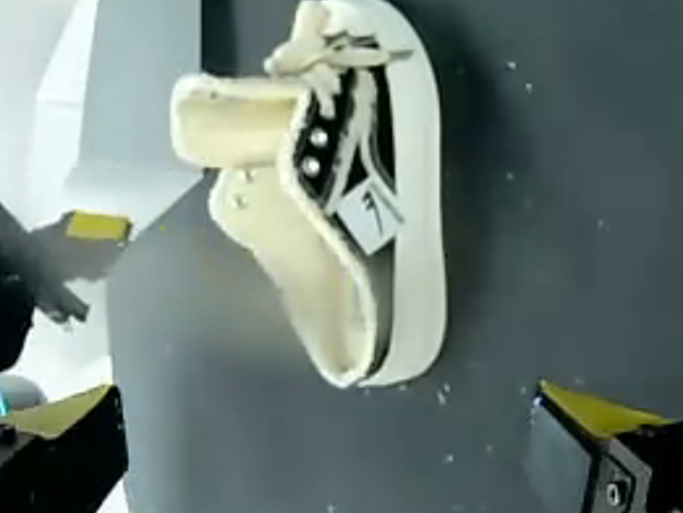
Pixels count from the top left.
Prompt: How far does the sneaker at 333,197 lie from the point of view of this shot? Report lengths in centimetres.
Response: 29.3cm.

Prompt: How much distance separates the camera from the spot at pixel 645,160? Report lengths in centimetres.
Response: The spot at pixel 645,160 sits about 22.9cm away.

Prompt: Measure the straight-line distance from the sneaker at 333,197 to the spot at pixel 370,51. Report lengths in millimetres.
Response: They're about 90mm apart.

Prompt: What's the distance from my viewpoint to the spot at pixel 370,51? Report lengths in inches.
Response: Roughly 12.0in.

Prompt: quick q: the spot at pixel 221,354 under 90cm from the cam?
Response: yes

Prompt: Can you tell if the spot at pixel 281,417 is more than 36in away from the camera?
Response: no

